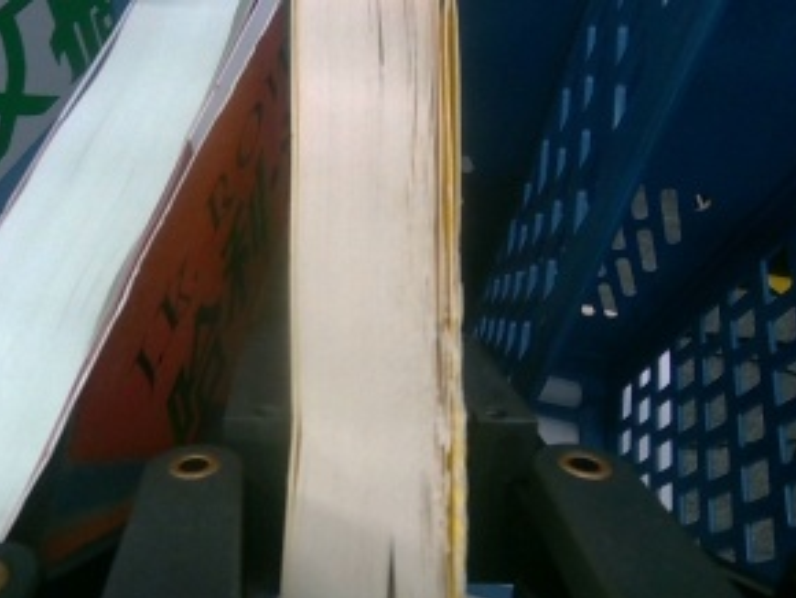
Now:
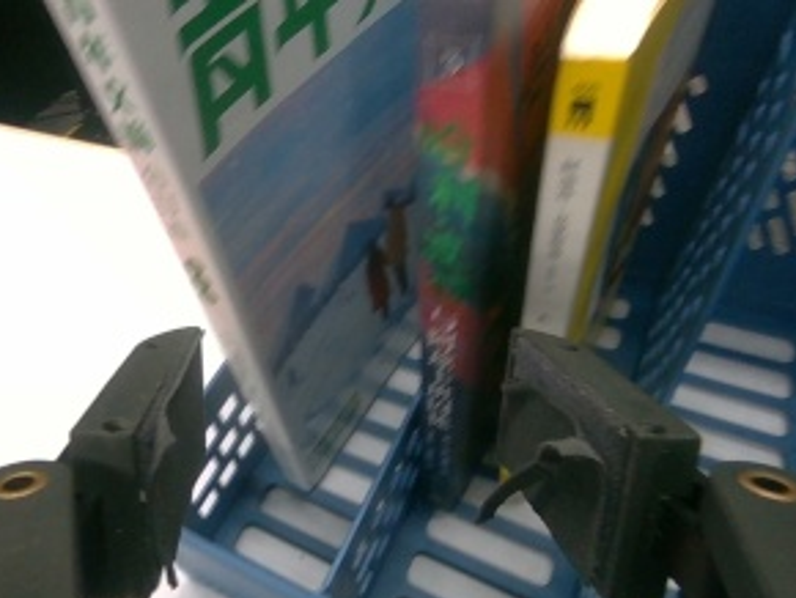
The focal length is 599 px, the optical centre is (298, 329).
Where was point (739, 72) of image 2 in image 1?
[509, 153]
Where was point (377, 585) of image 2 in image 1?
out of view
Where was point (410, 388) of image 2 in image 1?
hidden
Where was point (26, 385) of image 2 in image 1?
out of view
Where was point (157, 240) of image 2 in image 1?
out of view
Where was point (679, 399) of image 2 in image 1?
hidden
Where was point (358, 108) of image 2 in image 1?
hidden
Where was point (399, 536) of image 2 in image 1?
out of view
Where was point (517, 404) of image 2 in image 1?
on the gripper
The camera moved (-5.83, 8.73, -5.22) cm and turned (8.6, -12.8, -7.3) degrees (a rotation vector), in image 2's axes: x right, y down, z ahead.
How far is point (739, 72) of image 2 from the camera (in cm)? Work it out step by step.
Match in image 1: (509, 153)
Lens distortion: small
With the camera's turn undone = (509, 153) rotated by (-8.6, 12.8, 7.3) degrees = (683, 272)
Disparity in y = 272 - 72 = 200 px
Pixels from centre = 272 - 329 = -57 px
Depth = (focal length * move down - pixels from centre * move ahead) / disparity = (599 * 8.73 - (-57) * (-5.22)) / 200 = (5229.27 - 297.54) / 200 = 4931.73 / 200 = 24.7 cm
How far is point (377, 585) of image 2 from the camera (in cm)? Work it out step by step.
Match in image 1: out of view, so can't triangulate
Depth by eye ~ 27.4 cm
